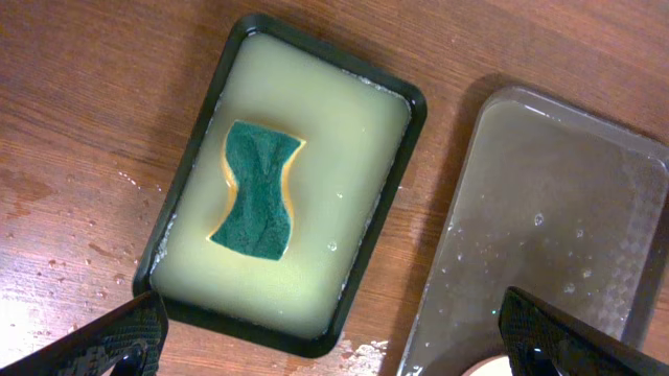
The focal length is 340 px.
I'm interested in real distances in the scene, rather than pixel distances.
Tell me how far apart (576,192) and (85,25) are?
1.776 ft

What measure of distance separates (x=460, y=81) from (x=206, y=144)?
10.71 inches

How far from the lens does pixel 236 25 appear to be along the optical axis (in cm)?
29.8

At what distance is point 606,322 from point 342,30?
470 mm

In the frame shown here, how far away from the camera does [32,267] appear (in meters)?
0.302

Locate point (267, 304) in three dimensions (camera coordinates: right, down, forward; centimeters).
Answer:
(-6.8, 11.5, 33.7)

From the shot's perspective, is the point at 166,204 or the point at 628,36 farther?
the point at 628,36

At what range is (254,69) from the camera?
0.321 m

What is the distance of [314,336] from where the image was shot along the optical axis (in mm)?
349

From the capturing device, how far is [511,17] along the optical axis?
375 mm

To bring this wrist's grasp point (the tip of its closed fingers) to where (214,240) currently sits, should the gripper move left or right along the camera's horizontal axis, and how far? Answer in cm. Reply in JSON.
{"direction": "left", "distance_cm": 11.1}

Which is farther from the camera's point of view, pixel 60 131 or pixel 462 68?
pixel 462 68

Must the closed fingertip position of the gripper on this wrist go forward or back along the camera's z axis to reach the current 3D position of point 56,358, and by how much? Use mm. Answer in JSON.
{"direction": "back", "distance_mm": 35}

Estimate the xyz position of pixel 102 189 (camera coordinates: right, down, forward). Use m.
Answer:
(-0.213, 0.001, 0.309)

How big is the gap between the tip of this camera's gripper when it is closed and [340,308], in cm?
27.0

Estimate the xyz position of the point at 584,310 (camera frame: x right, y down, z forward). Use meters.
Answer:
(0.306, 0.149, 0.411)

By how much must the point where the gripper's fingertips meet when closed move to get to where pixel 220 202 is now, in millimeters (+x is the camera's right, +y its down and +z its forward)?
(-109, -21, 228)

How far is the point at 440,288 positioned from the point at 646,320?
0.289 metres

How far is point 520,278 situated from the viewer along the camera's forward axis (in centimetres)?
39.3

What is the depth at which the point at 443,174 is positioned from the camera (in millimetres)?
369

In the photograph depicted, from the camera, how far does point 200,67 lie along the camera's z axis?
318 mm

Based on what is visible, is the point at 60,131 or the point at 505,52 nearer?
the point at 60,131

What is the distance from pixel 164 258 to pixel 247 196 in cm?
9.9

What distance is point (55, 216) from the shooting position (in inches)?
11.92

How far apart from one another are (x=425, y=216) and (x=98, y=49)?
0.354 metres
